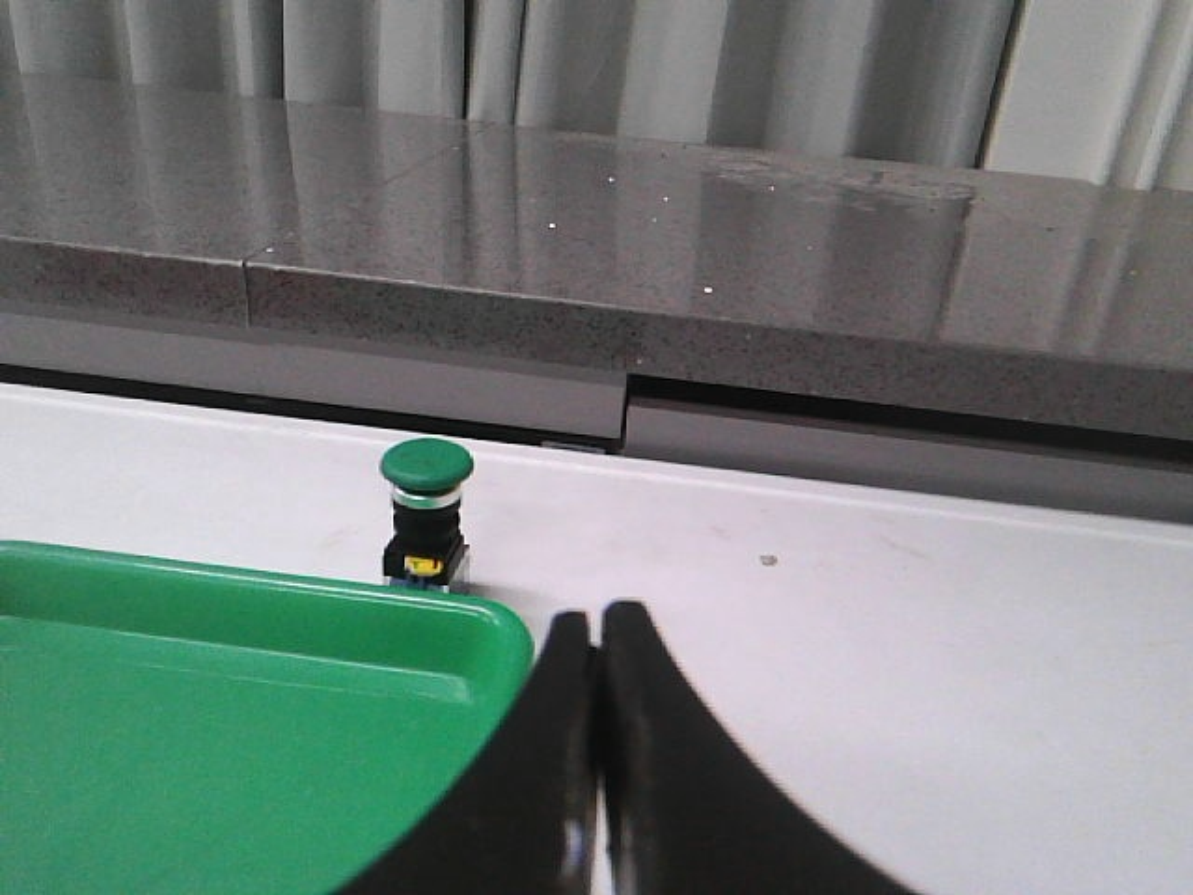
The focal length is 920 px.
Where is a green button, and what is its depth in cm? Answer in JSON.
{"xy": [420, 465], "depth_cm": 37.7}
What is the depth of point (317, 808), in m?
0.312
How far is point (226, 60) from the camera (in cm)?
103.6
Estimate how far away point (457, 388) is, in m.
0.557
